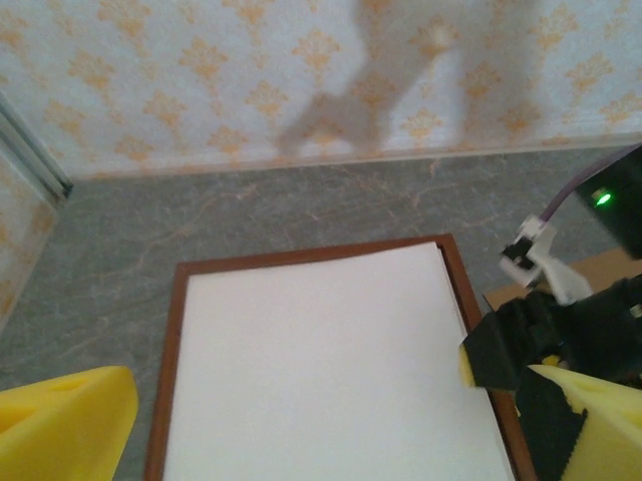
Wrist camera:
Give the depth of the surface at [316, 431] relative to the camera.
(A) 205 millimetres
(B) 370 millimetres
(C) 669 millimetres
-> B
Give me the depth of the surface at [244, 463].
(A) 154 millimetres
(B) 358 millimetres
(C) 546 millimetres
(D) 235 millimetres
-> B
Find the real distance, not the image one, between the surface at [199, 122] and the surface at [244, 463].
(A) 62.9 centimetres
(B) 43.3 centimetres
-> B
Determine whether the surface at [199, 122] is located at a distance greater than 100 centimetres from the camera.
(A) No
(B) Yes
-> A
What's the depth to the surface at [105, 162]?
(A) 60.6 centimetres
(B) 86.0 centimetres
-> A
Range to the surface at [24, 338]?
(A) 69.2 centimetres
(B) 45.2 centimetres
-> B
